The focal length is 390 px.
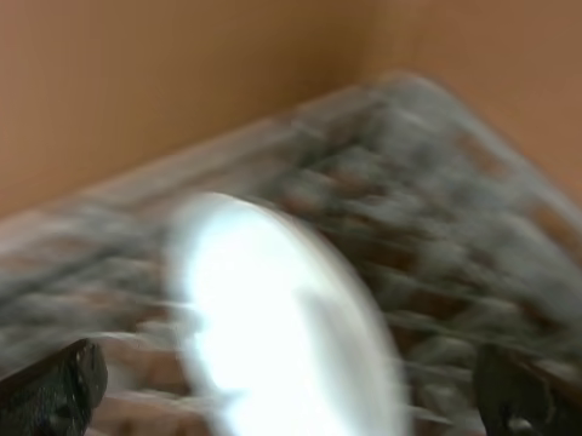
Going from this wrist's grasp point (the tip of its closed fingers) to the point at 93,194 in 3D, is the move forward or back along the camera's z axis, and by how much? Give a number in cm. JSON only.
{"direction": "forward", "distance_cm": 19.0}

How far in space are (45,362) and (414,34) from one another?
1.351 feet

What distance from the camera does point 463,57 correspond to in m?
0.352

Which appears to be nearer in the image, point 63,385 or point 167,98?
point 63,385

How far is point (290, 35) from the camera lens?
352 millimetres

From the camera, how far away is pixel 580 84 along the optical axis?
28.3 cm

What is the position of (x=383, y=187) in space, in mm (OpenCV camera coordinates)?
(94, -31, 400)

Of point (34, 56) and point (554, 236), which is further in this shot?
point (554, 236)

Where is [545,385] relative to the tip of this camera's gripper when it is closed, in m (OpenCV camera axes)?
(0.047, -0.004, -0.024)

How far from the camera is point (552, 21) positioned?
281mm

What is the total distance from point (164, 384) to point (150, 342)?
3.4 centimetres

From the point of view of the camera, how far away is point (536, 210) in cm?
34.1

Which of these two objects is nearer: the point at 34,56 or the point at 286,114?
the point at 34,56

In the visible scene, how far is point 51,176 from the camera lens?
1.043ft

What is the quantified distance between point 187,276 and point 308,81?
0.806 ft

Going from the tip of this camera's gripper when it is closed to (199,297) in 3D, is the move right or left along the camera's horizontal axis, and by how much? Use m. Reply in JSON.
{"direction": "left", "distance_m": 0.062}

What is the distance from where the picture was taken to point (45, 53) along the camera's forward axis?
24.5cm

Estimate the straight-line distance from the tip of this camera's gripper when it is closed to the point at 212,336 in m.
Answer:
0.188

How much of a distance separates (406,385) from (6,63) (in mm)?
357

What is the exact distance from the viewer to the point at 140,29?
0.269 meters

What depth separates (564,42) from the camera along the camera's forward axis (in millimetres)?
280

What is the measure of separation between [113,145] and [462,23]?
31.9 cm

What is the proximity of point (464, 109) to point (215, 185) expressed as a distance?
244 mm

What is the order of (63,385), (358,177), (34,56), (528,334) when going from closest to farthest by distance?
1. (63,385)
2. (34,56)
3. (528,334)
4. (358,177)

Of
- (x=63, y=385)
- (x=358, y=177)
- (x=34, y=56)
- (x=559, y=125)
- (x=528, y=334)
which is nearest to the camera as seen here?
(x=63, y=385)

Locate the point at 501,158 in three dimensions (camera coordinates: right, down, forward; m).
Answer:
(0.190, -0.054, 0.356)

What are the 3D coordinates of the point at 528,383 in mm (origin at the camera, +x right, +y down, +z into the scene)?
(45, 32, 75)
